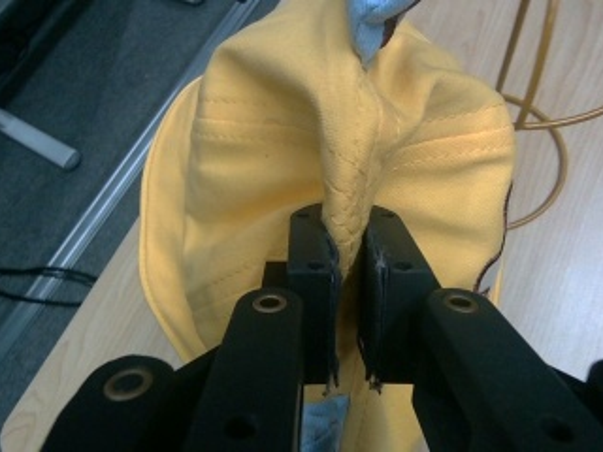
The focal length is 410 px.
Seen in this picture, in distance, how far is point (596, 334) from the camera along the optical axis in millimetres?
333

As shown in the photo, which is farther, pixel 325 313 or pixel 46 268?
pixel 46 268

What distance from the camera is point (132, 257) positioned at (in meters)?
0.456

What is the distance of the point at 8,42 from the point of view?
1611 millimetres

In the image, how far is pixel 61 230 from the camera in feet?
4.143

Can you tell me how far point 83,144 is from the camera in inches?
53.78

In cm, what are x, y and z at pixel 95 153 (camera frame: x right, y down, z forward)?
(-67.8, -23.8, 134.1)

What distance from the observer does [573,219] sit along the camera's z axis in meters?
0.368

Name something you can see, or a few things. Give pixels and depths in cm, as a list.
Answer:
- cap (347, 226): 9.4 cm
- stand (585, 117): 40.0 cm

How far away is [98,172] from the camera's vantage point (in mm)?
1308

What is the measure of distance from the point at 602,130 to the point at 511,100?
0.288 ft

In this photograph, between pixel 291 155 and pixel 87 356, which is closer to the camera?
pixel 291 155

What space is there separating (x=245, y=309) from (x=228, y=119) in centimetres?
7.3

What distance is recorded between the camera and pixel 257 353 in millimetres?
61

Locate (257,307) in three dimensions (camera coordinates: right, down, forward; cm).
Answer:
(-0.8, 1.5, 7.3)

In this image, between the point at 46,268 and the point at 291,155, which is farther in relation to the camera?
the point at 46,268

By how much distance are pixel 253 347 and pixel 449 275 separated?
91mm

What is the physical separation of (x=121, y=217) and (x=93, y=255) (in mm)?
136
